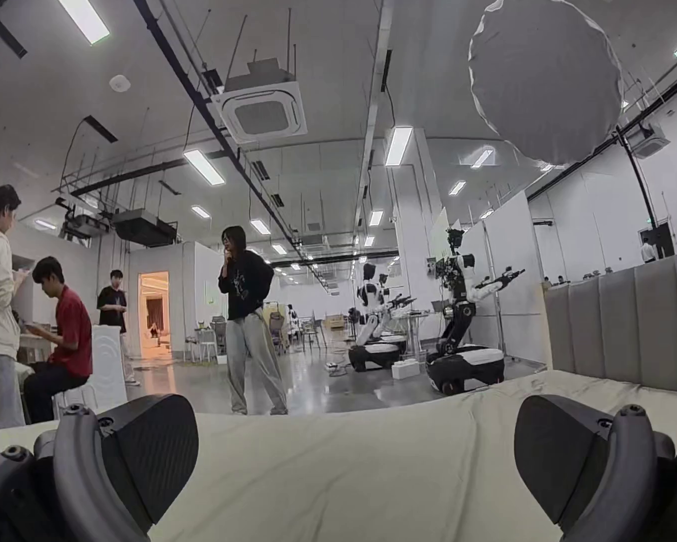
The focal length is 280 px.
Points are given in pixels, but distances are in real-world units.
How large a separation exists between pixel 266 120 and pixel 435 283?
4708mm

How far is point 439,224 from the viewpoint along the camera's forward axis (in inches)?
158.03

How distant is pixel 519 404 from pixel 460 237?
7.175 ft

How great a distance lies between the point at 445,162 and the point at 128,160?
8.779 metres

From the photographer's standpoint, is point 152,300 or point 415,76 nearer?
point 415,76

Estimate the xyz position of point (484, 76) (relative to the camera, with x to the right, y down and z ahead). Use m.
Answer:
(0.735, -1.000, 1.106)

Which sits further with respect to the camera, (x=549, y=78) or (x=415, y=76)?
(x=415, y=76)

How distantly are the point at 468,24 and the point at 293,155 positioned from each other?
17.602 ft

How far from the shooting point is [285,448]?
0.682m

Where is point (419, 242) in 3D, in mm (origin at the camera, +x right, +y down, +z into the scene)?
(1862, -652, 6372)

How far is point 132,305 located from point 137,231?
2.119 metres

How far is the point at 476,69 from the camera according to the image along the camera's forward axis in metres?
1.120

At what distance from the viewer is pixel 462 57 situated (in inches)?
158.29

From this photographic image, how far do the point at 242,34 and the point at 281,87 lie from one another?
7.173 feet

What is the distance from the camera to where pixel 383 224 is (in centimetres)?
812.2

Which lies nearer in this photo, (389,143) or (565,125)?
(565,125)

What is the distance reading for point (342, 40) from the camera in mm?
3863

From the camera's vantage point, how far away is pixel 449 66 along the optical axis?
4313 mm

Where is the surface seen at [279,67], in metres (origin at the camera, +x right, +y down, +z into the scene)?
(-1.155, -3.757, 4.349)

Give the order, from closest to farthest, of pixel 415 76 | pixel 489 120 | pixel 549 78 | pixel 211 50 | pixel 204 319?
pixel 549 78
pixel 489 120
pixel 211 50
pixel 415 76
pixel 204 319

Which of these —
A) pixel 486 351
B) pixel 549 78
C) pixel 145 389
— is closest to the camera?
pixel 549 78

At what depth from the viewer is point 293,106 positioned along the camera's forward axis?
3.081 metres

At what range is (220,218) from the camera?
8305 mm
